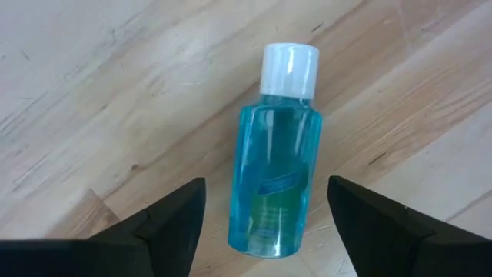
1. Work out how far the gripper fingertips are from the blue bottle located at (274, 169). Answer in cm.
1.3 centimeters
